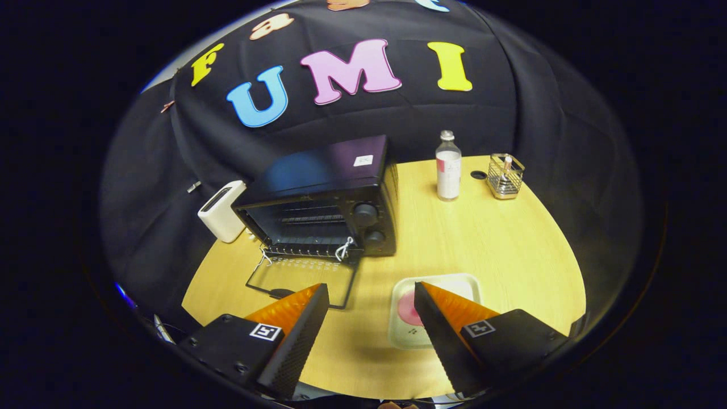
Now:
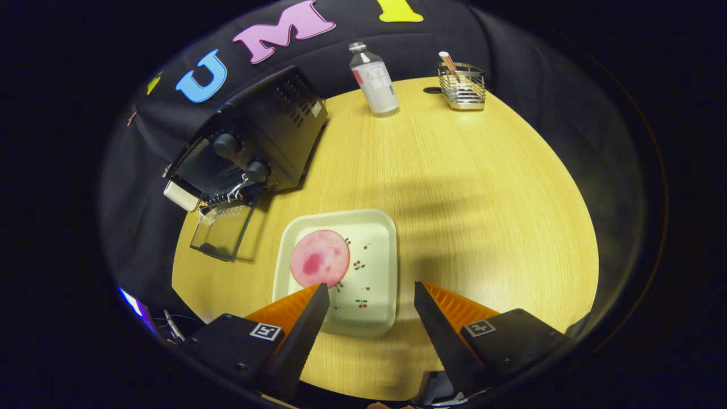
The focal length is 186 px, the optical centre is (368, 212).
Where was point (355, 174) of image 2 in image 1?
[440, 249]
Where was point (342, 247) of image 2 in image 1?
hidden
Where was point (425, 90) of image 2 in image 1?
[471, 174]
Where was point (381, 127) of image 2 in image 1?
[447, 211]
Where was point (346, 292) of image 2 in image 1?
hidden
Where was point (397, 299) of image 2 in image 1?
hidden
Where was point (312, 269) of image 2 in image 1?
hidden
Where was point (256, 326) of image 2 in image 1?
on the gripper
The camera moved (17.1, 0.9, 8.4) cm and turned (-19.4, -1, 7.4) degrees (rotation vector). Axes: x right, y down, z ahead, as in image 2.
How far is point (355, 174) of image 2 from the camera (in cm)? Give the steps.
Same point in image 1: (440, 249)
Lens distortion: too large to triangulate
Depth by eye ≈ 26.5 cm
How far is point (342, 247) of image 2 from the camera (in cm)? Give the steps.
Same point in image 1: hidden, so can't triangulate
Depth by eye ≈ 20.5 cm
